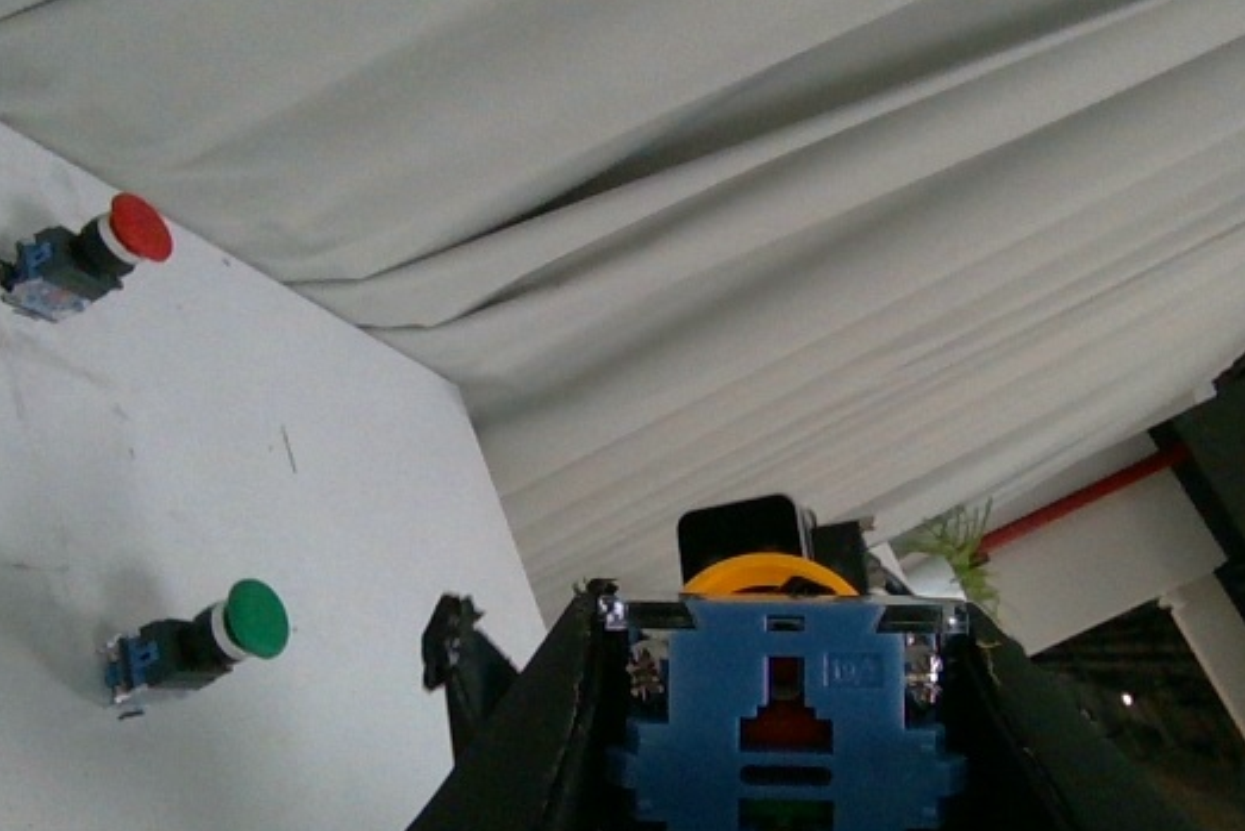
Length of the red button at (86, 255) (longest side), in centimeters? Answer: 8.4 centimeters.
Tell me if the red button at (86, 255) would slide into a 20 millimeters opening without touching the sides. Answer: No.
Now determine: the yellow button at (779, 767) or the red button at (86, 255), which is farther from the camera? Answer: The red button.
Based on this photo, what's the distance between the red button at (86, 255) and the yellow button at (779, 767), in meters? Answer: 0.507 meters.
